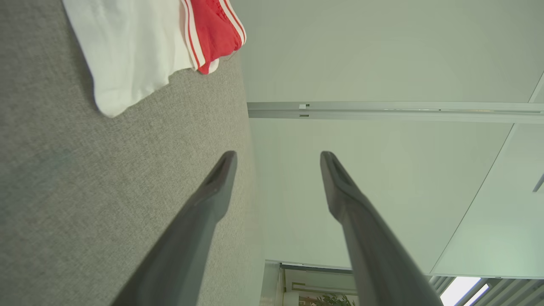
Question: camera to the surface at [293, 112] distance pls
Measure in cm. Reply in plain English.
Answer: It's 77 cm away.

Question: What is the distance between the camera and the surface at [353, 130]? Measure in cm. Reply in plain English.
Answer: Estimated at 76 cm.

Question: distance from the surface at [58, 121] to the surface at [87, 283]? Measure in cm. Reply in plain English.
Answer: About 10 cm apart.

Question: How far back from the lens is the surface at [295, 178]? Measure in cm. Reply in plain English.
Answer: Roughly 92 cm.

